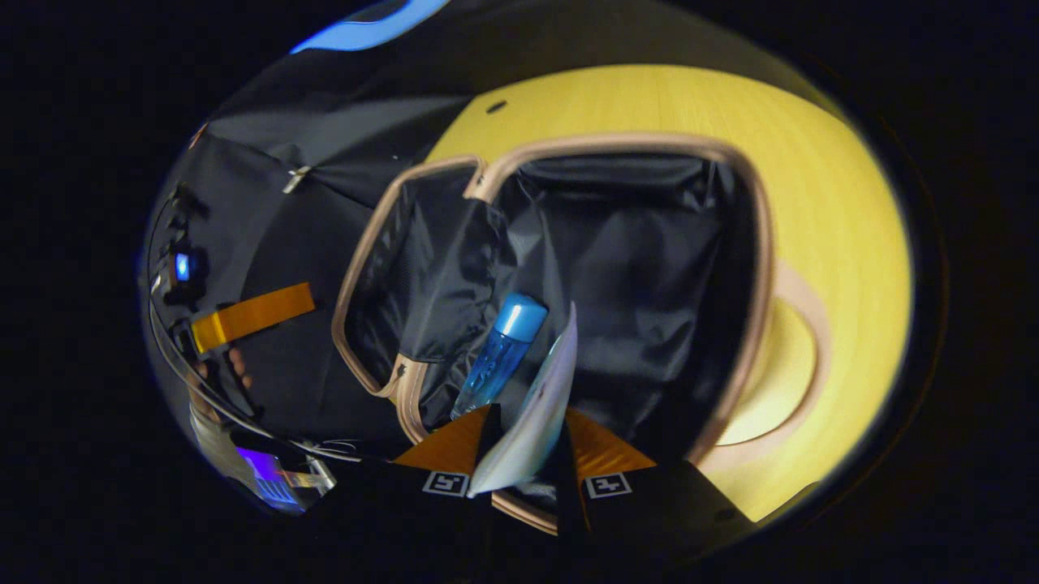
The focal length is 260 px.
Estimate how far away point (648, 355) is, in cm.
16.1
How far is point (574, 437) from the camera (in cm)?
9.5
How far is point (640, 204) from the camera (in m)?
0.195
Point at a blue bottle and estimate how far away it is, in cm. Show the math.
Location: (499, 357)
Edge pixels: (478, 351), (515, 370)
Apparent size = √((515 − 478)² + (370 − 351)²) = 42 px
Actual size ≈ 3.6 cm
Distance = focal length × actual size / apparent size = 260 × 3.6 / 42 = 22.3 cm
